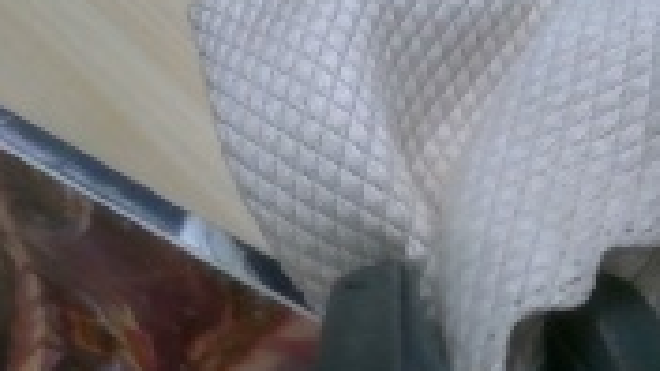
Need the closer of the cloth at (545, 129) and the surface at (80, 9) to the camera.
The cloth at (545, 129)
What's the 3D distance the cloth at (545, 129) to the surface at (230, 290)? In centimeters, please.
About 6.4 centimeters
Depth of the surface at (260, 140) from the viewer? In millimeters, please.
About 99 millimeters
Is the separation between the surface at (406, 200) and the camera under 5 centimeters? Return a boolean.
False
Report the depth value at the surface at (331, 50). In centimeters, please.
About 9.9 centimeters
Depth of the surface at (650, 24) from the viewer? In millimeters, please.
About 91 millimeters
